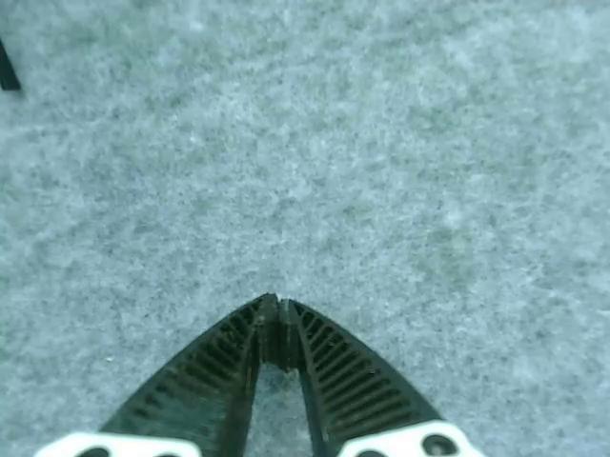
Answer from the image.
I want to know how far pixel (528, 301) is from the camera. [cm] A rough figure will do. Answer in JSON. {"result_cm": 12}
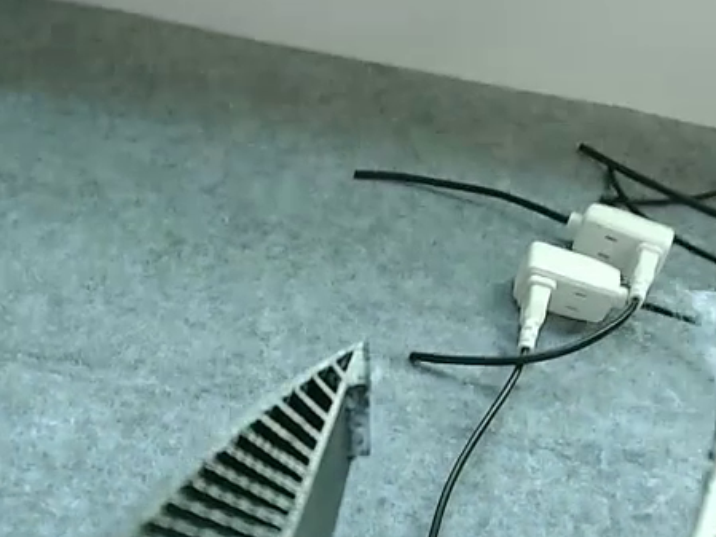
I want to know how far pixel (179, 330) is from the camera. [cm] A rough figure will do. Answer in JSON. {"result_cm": 33}
